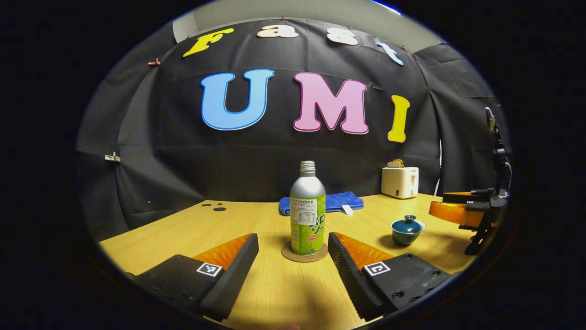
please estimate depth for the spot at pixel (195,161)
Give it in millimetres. ~517 millimetres
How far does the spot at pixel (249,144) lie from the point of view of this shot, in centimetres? ~53 centimetres
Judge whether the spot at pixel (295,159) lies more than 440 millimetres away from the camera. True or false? true
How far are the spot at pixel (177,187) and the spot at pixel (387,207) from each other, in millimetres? ~888 millimetres
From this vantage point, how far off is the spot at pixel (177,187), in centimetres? ~51 centimetres
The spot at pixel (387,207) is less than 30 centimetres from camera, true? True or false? false
